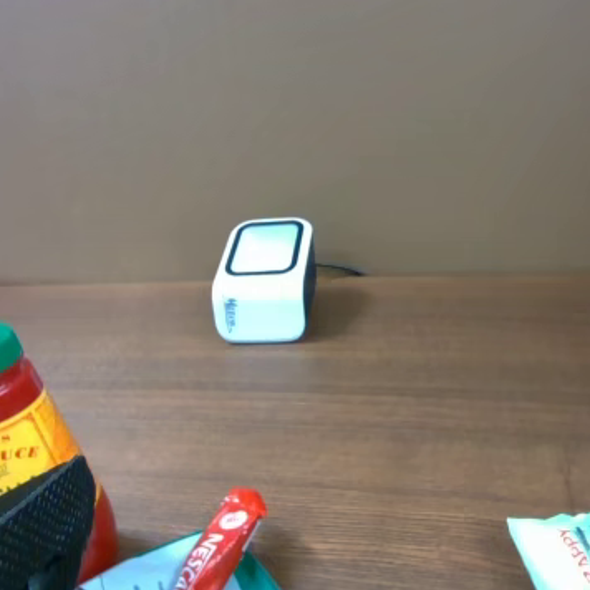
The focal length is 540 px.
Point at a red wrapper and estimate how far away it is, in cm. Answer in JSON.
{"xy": [216, 556], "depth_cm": 27.0}
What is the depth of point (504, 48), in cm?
51.6
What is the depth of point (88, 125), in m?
0.61
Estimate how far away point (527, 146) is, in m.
0.56
